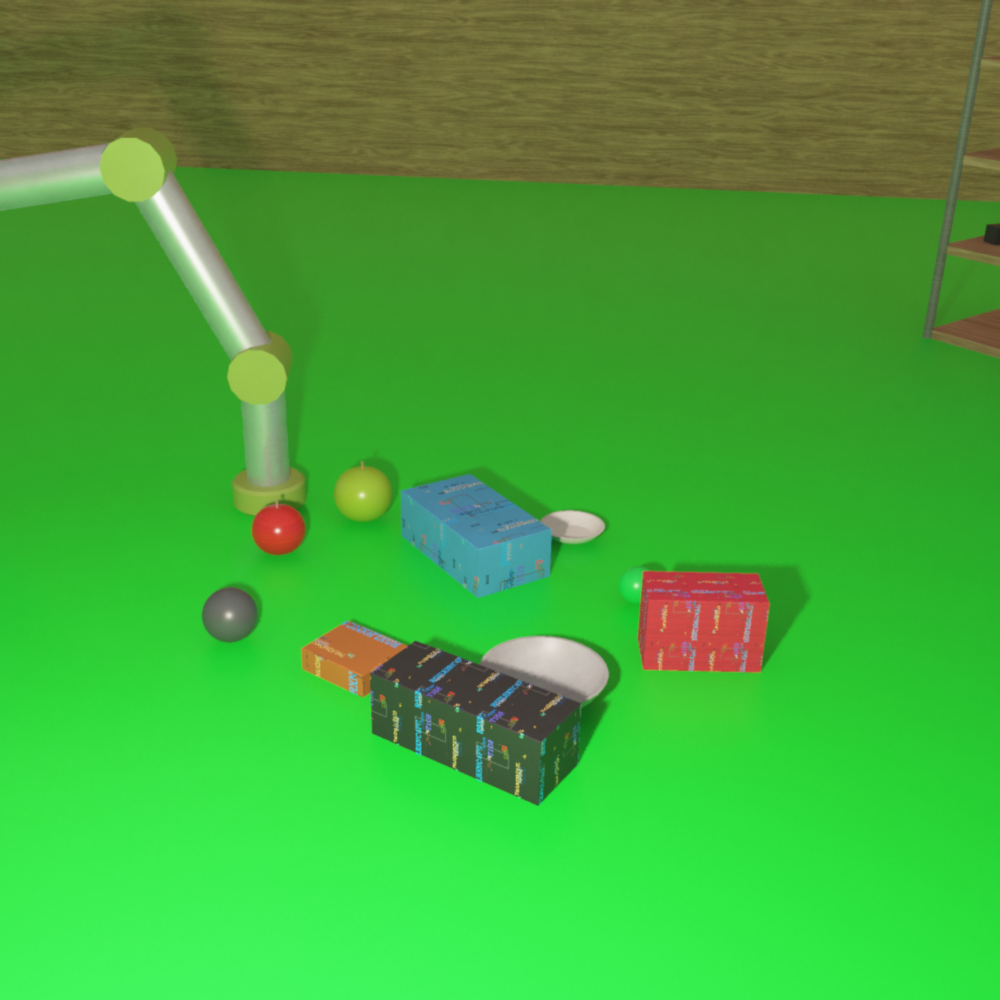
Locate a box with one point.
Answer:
(476, 534)

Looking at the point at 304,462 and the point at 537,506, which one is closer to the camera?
the point at 537,506

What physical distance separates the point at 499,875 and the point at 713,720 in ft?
0.96

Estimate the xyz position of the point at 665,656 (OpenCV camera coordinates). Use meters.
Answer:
(0.165, 0.156, 1.205)

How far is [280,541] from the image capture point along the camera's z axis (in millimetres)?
1387

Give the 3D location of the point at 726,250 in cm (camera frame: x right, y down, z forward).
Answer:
(52.9, -58.3, 281.9)

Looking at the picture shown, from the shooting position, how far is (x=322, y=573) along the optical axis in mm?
1380

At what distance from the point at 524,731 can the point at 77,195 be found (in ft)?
2.64

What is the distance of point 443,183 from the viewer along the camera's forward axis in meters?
3.48

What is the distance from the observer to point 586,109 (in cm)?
342.9

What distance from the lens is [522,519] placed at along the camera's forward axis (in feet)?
4.52

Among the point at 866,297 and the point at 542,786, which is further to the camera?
the point at 866,297

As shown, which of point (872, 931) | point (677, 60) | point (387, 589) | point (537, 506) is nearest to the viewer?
point (872, 931)

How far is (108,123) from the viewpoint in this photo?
11.833 ft

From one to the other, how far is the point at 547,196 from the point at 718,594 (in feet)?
7.71

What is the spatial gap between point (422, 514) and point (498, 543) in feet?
0.41

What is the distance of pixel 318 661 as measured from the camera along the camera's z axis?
3.874ft

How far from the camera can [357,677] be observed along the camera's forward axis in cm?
115.3
